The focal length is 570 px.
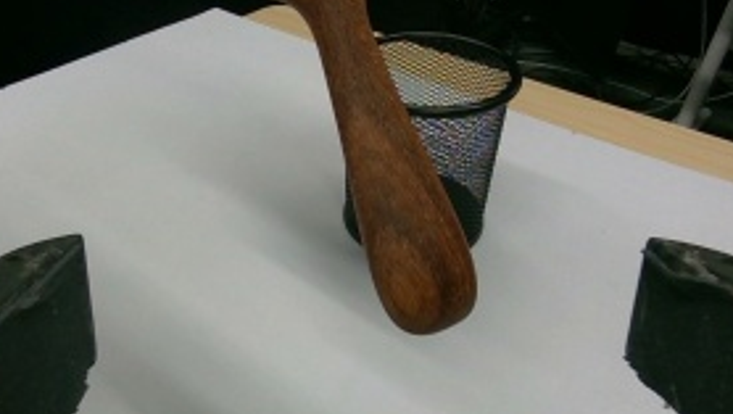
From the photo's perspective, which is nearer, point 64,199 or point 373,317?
point 373,317

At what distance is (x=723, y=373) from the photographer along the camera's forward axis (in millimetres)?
76

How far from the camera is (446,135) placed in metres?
0.27

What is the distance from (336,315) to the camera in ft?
0.95

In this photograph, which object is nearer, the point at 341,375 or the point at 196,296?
the point at 341,375

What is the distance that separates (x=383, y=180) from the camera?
0.528 feet

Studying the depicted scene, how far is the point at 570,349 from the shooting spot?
0.922ft

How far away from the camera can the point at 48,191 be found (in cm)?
35.8

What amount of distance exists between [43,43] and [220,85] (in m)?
0.48

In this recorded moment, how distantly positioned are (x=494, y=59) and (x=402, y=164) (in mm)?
171

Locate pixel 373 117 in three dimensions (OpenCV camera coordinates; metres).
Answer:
(0.001, -0.025, 0.162)

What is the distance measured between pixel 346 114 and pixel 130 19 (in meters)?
0.85

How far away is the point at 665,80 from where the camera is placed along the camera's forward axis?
1899 mm

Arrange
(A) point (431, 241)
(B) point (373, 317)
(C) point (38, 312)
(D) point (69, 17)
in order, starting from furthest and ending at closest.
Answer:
(D) point (69, 17), (B) point (373, 317), (A) point (431, 241), (C) point (38, 312)

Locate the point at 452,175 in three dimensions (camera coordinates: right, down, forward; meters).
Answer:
(0.041, -0.015, 0.289)

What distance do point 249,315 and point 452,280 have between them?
15.5 centimetres

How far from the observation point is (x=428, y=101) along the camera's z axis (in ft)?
1.12

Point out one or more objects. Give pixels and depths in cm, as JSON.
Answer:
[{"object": "cup", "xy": [468, 119], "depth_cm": 26.7}, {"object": "brush handle", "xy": [396, 199], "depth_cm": 16.1}]
